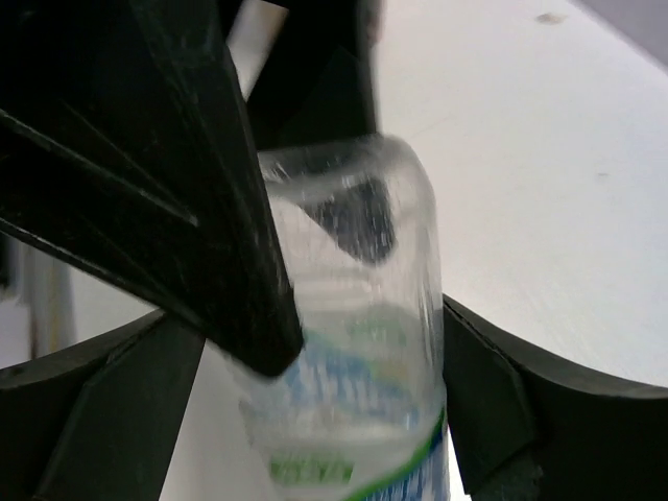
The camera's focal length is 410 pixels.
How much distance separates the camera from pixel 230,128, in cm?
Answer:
7.5cm
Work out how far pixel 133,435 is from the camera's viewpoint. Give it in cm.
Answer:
9.5cm
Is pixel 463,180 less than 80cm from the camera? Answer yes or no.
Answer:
yes
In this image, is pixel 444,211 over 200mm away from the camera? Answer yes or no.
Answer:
yes
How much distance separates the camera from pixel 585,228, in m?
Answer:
0.383m
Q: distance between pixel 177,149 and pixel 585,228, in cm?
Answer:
40.6cm
